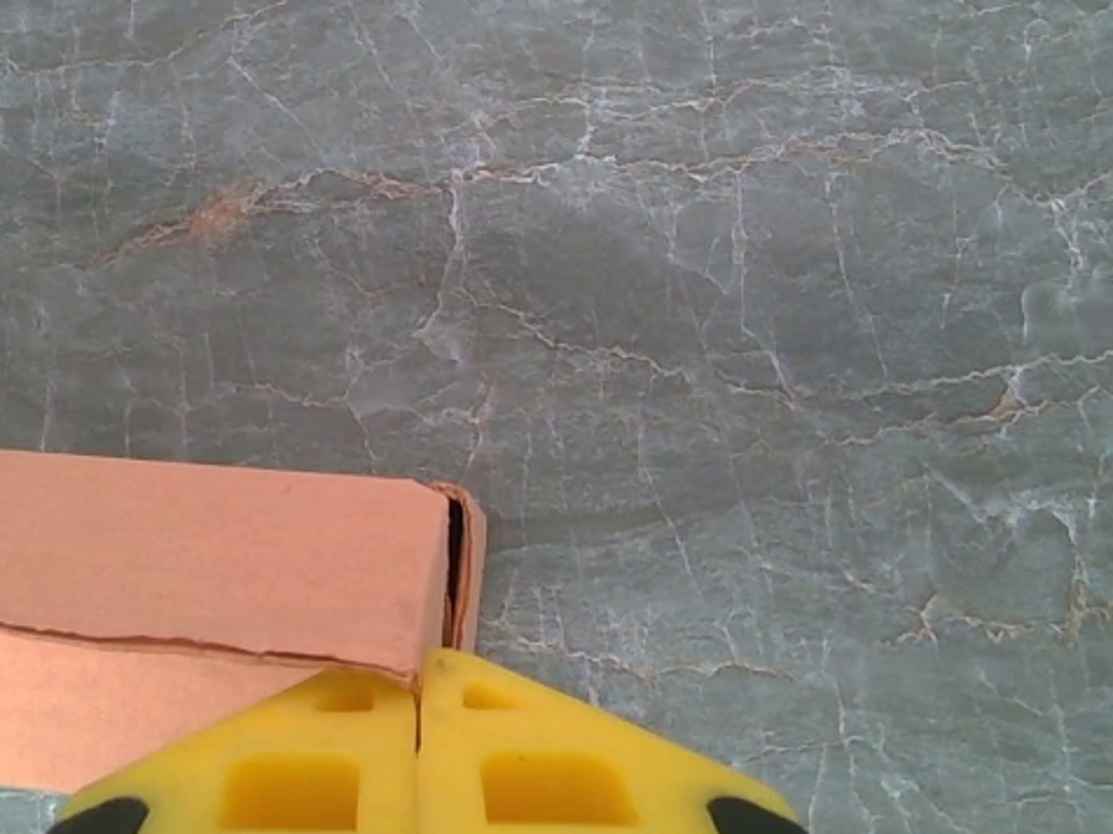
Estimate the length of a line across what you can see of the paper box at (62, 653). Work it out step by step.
True span: about 4.0 cm
Edges: (52, 789), (77, 456)
Apparent span = sqrt((77 - 52)^2 + (789 - 456)^2) = 334 px
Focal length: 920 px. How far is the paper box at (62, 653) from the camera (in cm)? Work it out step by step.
Depth = focal length * true span / apparent span = 920 * 4.0 / 334 = 11.0 cm
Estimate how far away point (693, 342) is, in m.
0.219
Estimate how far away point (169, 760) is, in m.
0.070
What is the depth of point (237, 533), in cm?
10.8
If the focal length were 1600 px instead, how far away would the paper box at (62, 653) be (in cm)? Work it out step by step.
Depth = focal length * true span / apparent span = 1600 * 4.0 / 334 = 19.2 cm
